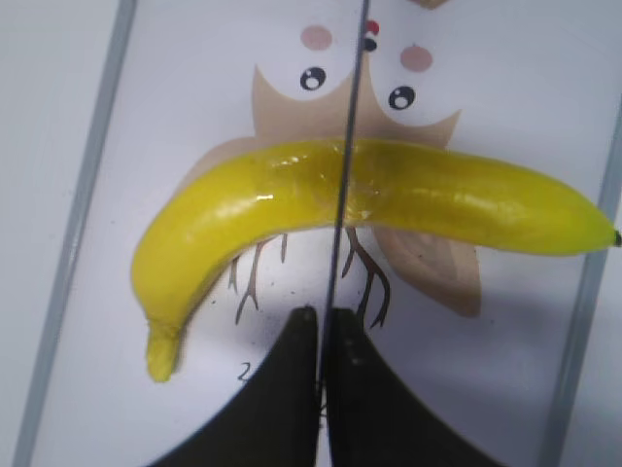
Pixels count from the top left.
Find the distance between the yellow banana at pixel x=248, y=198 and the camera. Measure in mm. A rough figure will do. 175
